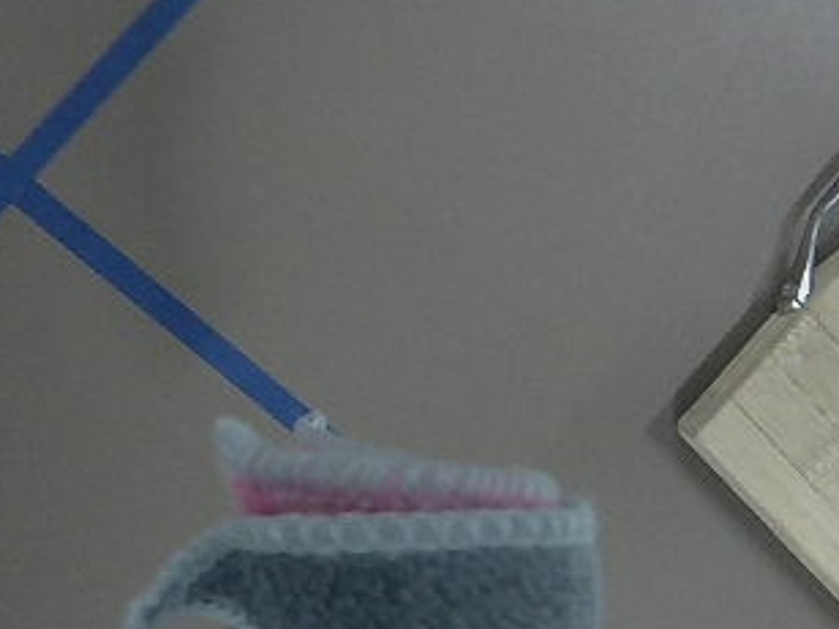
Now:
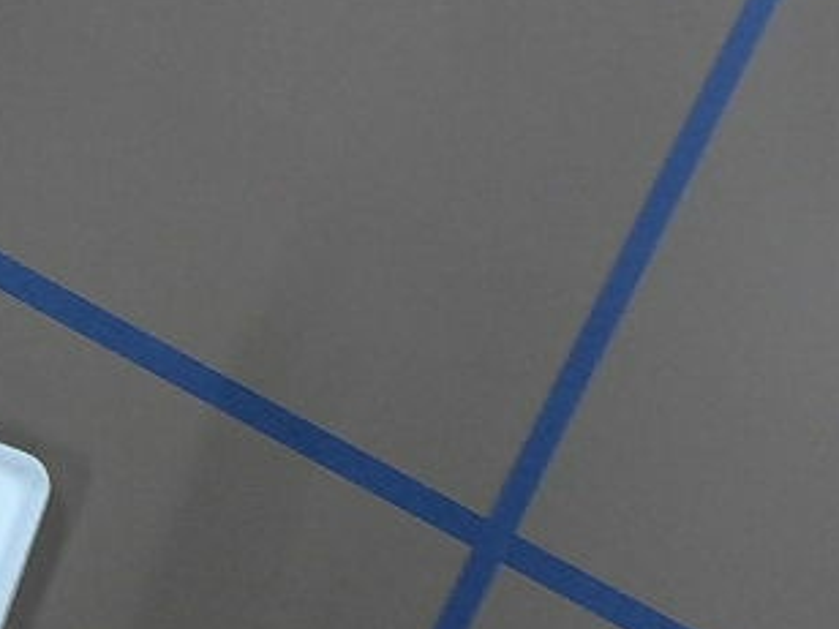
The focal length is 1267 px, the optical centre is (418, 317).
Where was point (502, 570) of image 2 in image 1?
[10, 210]
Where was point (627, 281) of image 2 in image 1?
out of view
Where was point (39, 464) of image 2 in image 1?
out of view
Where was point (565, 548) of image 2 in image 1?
[80, 205]
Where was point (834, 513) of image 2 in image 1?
[352, 234]
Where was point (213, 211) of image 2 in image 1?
out of view
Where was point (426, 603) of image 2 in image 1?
out of view
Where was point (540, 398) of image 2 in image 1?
[90, 53]
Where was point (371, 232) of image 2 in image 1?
out of view
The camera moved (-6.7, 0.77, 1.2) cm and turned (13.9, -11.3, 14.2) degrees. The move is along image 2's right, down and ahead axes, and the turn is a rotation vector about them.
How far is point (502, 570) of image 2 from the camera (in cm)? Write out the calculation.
Match in image 1: (10, 210)
Lens distortion: small
Corrected for the turn = (10, 210) rotated by (-13.9, 11.3, -14.2) degrees = (291, 586)
Parallax in x = 291 - 502 = -211 px
Pixels from centre = 291 - 418 = -127 px
Depth = (focal length * move right - pixels from centre * move ahead) / parallax = (1267 * (-6.7) - (-127) * 1.2) / (-211) = (-8488.9 - (-152.4)) / (-211) = -8336.5 / (-211) = 39.5 cm
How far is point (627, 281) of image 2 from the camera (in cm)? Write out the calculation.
Match in image 1: out of view, so can't triangulate
Depth: about 41.6 cm
